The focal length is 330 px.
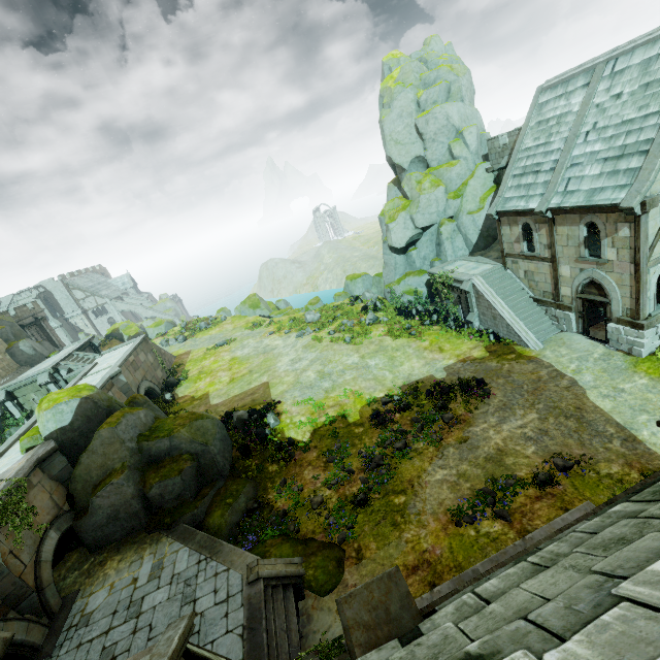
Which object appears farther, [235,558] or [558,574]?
[235,558]

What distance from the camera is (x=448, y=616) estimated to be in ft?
10.8

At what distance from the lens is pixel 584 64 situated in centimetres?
1716

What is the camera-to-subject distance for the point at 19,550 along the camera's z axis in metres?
12.8

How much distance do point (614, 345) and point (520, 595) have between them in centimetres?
1931

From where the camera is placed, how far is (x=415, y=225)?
28.3 m

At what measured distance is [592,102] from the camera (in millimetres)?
16391

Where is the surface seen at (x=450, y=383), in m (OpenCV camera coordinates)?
(7.12, 3.15, 19.56)

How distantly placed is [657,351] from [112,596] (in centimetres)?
2628

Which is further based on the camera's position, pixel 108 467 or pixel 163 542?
pixel 108 467

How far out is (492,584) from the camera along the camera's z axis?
11.4 feet

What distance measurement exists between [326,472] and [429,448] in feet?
17.2

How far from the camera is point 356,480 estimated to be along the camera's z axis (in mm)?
15578

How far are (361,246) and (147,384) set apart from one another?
58.4 m

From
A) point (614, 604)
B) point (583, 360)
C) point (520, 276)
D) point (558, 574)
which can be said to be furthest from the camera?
point (520, 276)

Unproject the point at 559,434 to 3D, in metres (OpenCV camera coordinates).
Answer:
(9.86, 4.50, 14.18)

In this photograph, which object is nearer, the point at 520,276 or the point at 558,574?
the point at 558,574

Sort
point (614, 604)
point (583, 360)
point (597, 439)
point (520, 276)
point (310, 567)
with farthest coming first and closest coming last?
point (520, 276)
point (583, 360)
point (597, 439)
point (310, 567)
point (614, 604)

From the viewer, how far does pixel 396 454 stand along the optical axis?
52.3ft

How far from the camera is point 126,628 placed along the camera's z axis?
11820 millimetres

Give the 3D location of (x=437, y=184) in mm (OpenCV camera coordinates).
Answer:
(8832, -11960, 27047)

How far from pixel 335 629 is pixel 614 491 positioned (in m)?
10.2

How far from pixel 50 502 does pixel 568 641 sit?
20.1 metres
